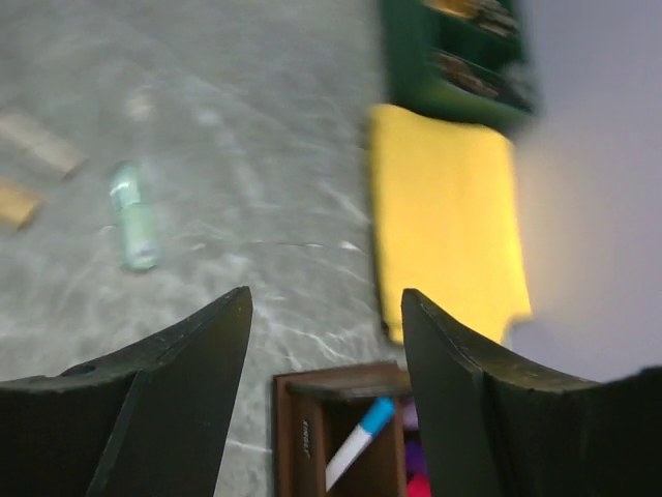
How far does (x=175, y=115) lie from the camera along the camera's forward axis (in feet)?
1.182

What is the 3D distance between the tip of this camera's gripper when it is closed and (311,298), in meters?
0.257

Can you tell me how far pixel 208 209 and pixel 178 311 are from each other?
0.301 feet

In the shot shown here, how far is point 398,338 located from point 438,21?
0.415 metres

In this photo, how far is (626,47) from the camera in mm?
491

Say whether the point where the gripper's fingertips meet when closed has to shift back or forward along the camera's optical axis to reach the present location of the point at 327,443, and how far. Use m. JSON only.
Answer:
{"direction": "forward", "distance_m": 0.176}

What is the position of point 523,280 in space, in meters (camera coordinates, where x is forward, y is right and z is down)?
(0.559, 0.256, 0.047)

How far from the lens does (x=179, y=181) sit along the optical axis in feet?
1.150

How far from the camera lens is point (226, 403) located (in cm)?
11.7

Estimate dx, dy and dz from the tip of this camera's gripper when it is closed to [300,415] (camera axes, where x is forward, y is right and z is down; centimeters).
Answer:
(18.9, -2.6, 12.3)

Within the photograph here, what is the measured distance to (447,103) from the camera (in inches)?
20.05

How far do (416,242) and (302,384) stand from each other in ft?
0.682

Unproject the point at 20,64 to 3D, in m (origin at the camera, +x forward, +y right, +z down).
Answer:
(0.300, -0.237, -0.135)

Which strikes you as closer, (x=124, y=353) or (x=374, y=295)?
(x=124, y=353)

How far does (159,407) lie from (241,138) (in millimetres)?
351

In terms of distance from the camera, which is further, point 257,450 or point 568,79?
point 568,79

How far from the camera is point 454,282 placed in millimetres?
478

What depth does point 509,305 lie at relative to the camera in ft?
1.713

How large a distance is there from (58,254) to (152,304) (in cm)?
7.4

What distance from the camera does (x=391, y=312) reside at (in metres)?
0.426

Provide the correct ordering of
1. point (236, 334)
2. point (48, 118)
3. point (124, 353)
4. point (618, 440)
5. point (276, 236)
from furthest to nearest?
point (276, 236) > point (48, 118) > point (236, 334) > point (124, 353) > point (618, 440)

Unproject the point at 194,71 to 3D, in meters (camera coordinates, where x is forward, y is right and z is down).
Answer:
(0.379, -0.135, -0.163)

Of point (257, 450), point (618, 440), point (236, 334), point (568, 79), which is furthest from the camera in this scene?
point (568, 79)

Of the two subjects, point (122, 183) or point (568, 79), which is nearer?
point (122, 183)

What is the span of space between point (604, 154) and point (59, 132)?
1.907 feet

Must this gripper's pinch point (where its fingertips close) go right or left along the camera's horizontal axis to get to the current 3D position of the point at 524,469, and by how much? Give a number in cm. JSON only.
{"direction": "right", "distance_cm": 3.1}

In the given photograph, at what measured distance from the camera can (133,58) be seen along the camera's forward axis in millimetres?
349
